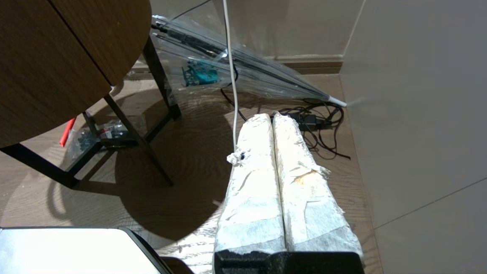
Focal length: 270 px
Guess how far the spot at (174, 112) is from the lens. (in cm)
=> 85.5 centimeters.
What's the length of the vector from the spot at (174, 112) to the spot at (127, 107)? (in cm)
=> 17.7 centimeters.
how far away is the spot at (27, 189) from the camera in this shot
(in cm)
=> 74.8 centimeters.
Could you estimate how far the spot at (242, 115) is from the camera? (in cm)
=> 88.7 centimeters.
